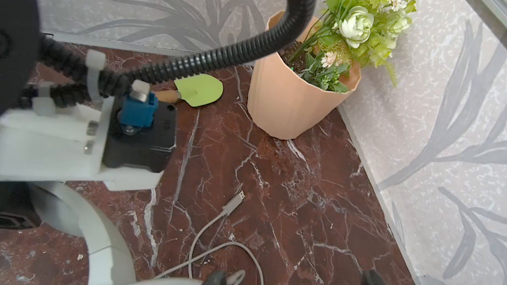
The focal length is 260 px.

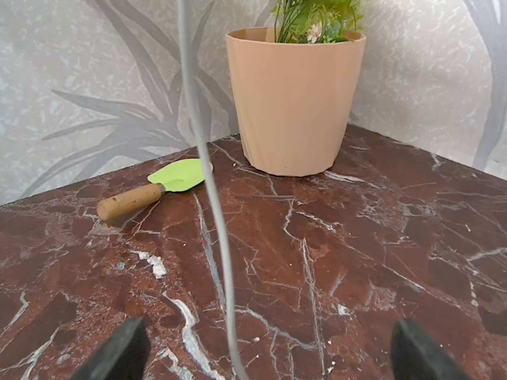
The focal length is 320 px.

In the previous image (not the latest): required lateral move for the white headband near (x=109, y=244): Left
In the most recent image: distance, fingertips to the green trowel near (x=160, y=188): 35.4 cm
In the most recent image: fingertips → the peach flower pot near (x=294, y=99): 33.4 cm
